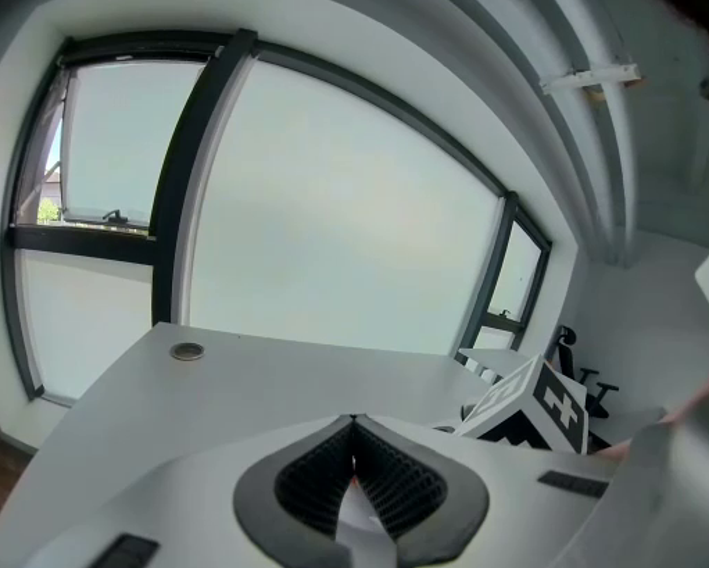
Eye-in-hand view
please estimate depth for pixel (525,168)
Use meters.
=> It's roughly 0.898 meters from the lens.
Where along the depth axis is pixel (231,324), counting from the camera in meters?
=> I'd estimate 0.767 meters.
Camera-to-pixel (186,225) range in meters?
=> It's roughly 0.609 meters from the lens.
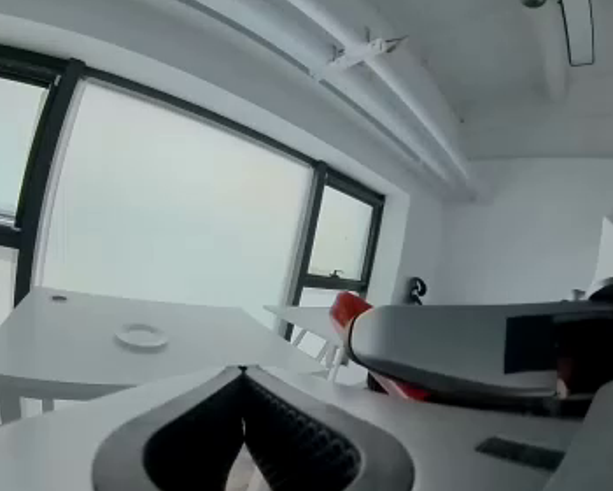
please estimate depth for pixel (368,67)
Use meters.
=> It's roughly 1.305 meters from the lens.
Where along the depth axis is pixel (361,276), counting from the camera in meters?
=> I'd estimate 2.508 meters.
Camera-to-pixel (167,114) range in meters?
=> It's roughly 1.202 meters from the lens.
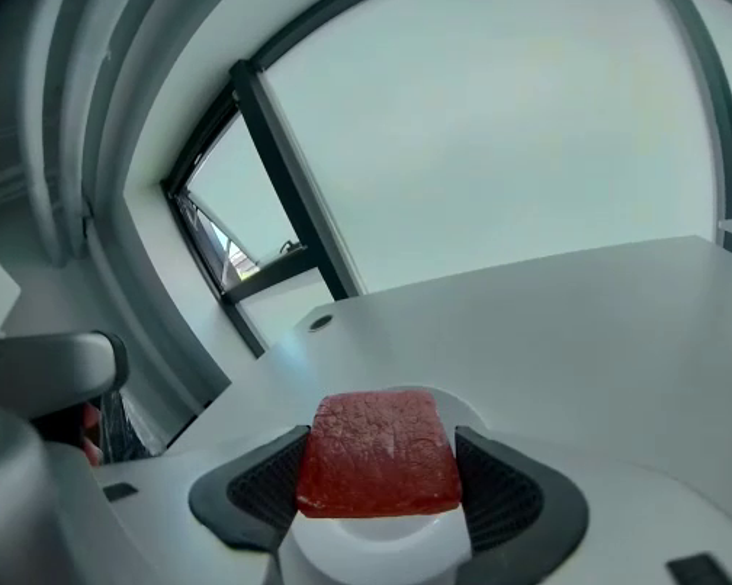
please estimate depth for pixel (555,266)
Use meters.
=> It's roughly 0.286 meters from the lens.
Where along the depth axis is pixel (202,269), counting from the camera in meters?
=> I'd estimate 1.226 meters.
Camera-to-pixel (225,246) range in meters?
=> It's roughly 1.363 meters from the lens.
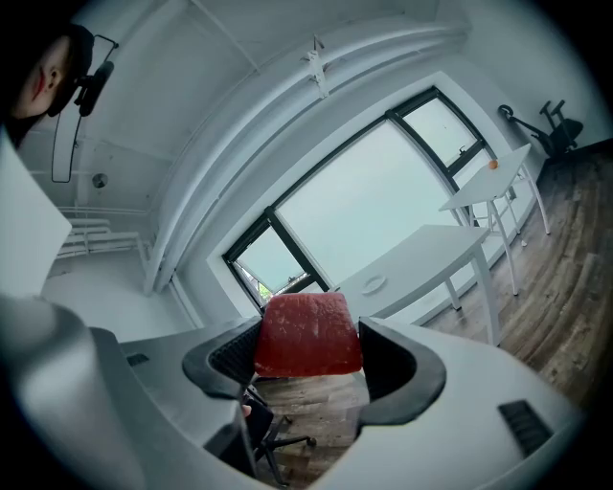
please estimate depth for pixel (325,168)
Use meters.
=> It's roughly 1.382 meters from the lens.
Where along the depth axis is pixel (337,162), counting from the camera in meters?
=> I'd estimate 1.339 meters.
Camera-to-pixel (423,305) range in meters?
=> It's roughly 1.067 meters from the lens.
